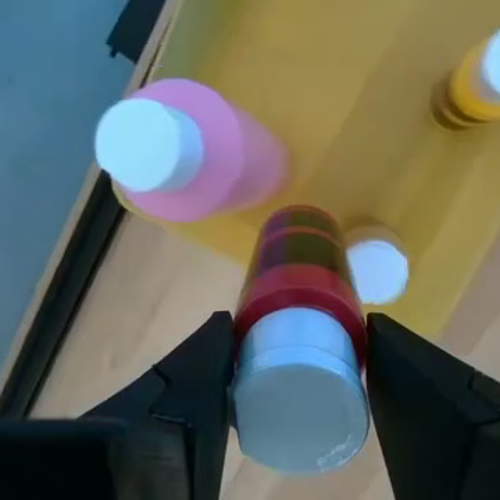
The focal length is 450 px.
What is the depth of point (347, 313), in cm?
9.9
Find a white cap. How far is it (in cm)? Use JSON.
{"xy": [147, 139], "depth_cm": 13.1}
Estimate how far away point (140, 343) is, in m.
0.324
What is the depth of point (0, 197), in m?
1.285
